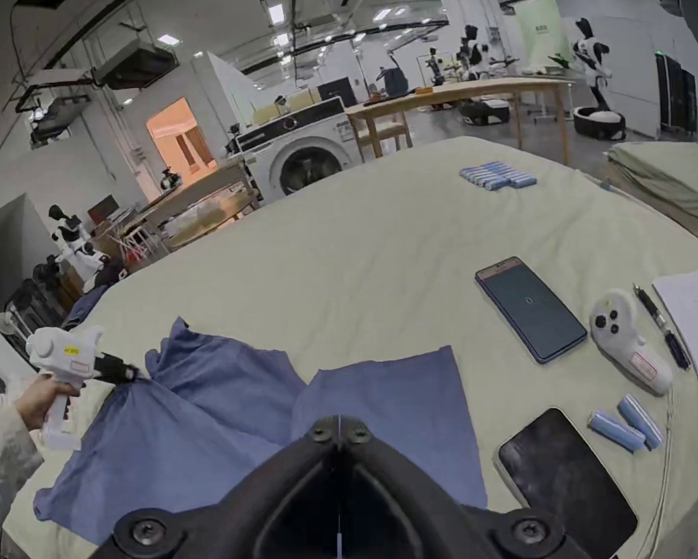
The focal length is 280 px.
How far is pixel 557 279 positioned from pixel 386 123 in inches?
98.21

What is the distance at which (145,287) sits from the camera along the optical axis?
2.628ft

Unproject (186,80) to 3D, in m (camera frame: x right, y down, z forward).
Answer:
(-3.421, -4.397, 4.306)

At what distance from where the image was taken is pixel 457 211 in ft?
1.710

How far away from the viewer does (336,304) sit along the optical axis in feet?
1.383

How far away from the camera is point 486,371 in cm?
26.2

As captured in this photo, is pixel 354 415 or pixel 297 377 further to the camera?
pixel 297 377

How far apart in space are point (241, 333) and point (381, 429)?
11.51 inches

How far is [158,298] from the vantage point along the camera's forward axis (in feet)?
2.232

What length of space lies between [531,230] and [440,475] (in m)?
0.405

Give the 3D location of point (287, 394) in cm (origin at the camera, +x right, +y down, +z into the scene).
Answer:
(-7.6, 14.2, 31.6)

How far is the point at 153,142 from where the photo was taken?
4.806 m

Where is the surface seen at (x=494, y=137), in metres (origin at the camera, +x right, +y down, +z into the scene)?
(1.832, -1.806, 2.909)

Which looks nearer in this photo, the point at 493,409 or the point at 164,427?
the point at 493,409

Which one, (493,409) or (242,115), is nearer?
(493,409)

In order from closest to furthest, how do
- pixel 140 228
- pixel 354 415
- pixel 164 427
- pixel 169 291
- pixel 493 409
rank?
pixel 493 409 → pixel 354 415 → pixel 164 427 → pixel 169 291 → pixel 140 228

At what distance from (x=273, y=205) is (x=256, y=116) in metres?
6.918

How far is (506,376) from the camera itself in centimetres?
24.9

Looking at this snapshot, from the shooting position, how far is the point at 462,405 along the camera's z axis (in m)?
0.244

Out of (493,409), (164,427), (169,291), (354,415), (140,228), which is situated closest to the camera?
(493,409)

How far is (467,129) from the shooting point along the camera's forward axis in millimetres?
3490

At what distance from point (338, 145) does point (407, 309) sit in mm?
1284

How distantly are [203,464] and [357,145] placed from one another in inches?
60.10
